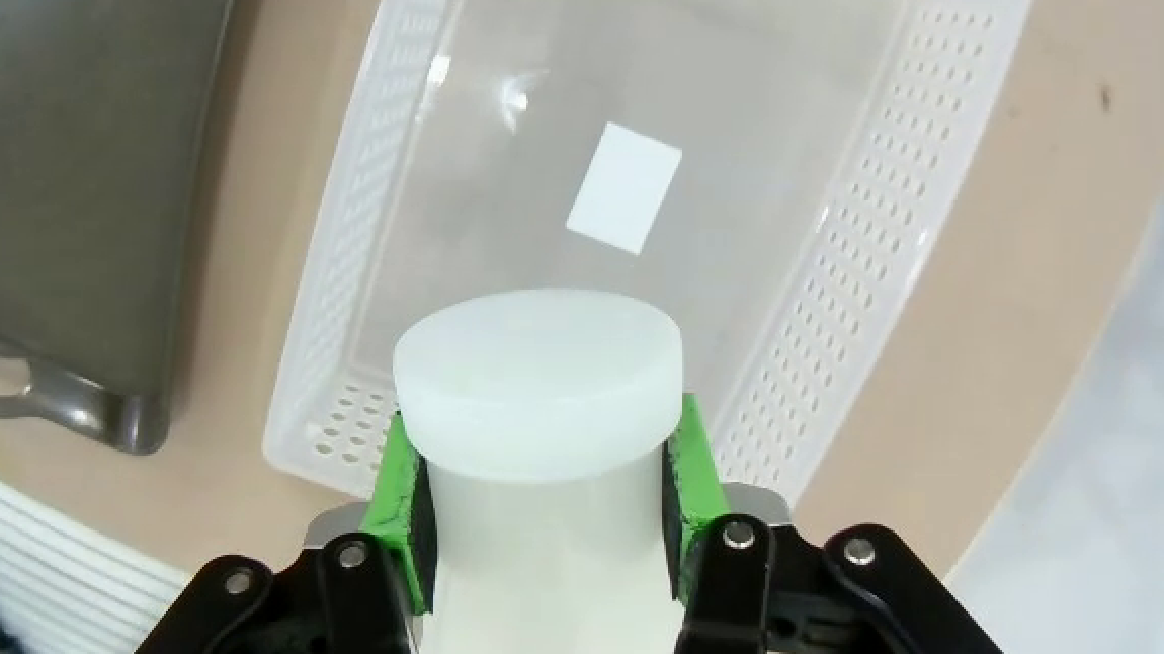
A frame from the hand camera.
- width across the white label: 0.036 meters
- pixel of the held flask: (537,369)
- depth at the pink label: no pink label visible
